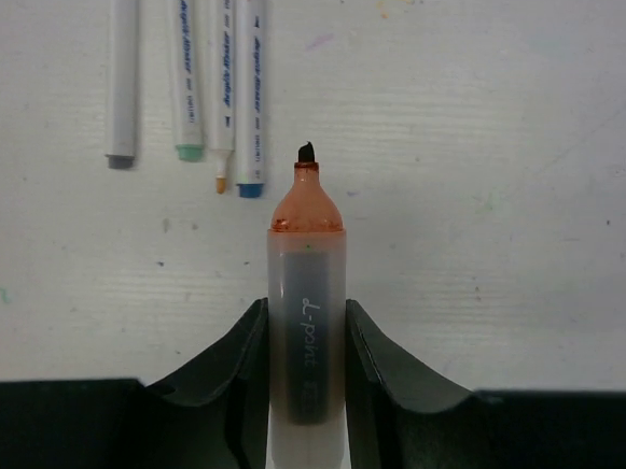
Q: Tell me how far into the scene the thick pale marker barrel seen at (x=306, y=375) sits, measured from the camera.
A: About 12.2 cm from the camera.
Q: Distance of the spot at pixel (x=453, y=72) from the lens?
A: Approximately 19.0 cm.
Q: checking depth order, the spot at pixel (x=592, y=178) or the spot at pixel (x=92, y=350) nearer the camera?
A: The spot at pixel (x=592, y=178) sits closer.
